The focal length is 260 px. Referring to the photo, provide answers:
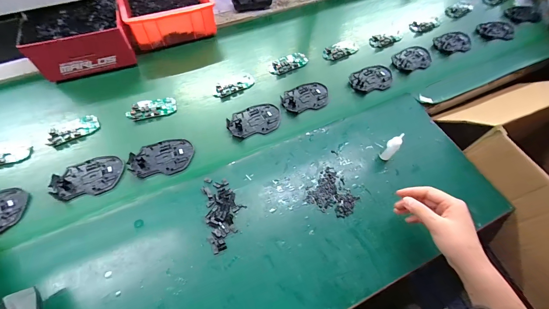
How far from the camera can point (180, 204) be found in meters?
0.445

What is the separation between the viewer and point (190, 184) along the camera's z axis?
1.527ft

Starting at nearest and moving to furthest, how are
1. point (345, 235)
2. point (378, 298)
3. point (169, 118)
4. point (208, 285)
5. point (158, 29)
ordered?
1. point (208, 285)
2. point (345, 235)
3. point (378, 298)
4. point (169, 118)
5. point (158, 29)

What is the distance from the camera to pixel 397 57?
26.06 inches

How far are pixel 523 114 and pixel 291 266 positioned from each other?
560 millimetres

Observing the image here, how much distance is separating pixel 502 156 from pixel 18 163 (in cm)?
90.4

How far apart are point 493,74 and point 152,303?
892 millimetres

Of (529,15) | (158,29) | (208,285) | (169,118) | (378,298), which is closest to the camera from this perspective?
(208,285)

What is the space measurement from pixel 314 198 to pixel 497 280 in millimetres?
264

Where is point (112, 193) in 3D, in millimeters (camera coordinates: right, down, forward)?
(-287, 69, 461)

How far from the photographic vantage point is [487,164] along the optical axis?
1.752 feet

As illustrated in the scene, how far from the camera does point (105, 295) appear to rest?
1.239 ft

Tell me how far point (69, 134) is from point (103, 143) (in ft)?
0.219

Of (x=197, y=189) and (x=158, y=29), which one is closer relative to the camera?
(x=197, y=189)

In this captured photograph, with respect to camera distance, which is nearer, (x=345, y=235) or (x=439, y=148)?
(x=345, y=235)

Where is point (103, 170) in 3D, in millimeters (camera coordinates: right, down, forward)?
(-314, 29, 478)

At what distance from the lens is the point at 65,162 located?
0.486 metres

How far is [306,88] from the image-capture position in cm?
59.8

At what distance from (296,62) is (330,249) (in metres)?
0.438

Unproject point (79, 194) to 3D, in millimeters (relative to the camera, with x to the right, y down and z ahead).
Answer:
(-342, 70, 455)

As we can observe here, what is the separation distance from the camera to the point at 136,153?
49.6 centimetres

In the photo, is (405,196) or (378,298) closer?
(405,196)

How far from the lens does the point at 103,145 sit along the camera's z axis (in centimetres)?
50.9
